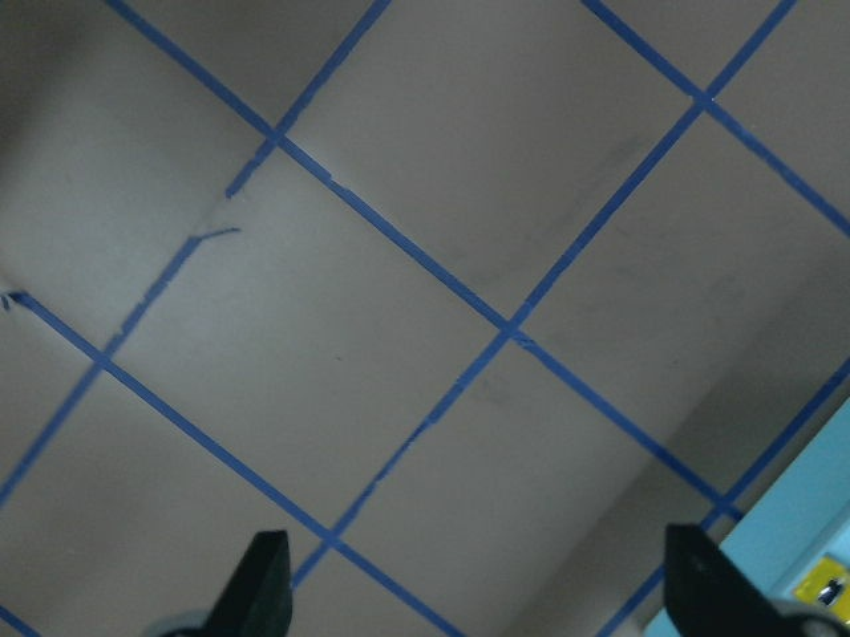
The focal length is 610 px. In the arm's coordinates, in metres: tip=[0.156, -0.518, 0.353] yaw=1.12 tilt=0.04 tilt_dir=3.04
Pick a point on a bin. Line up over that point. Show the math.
Bin: at (797, 544)
Where the gripper would land: (449, 362)
Offset right in the picture ≈ 0.251 m
Offset up in the picture ≈ -0.128 m
Picture right, in the arm's axes = (cos(yaw), sin(yaw)) = (cos(1.12), sin(1.12)) = (0.436, 0.900)
Picture up, in the arm's axes = (-sin(yaw), cos(yaw)) = (-0.900, 0.436)
Move = offset right * picture right + offset up * picture up = 0.251 * (0.436, 0.900) + (-0.128) * (-0.900, 0.436) = (0.225, 0.170) m
New position = tip + move = (0.156, -0.518) + (0.225, 0.170) = (0.381, -0.348) m
Distance to move = sqrt(0.225^2 + 0.170^2) = 0.282 m
Lined up already (within 0.02 m)? 0.282 >= 0.02, so no
